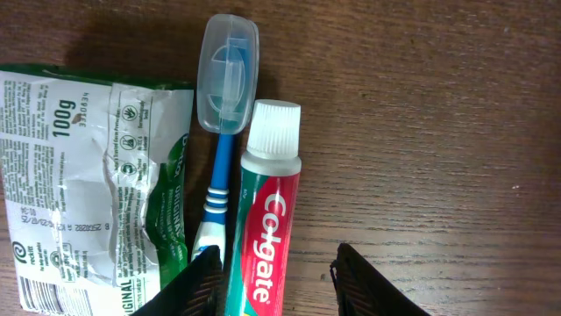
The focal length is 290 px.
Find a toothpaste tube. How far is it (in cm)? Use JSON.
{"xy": [272, 163], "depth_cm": 9.4}
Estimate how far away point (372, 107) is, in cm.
11.1
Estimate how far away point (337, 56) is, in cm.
10.6
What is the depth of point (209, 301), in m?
0.078
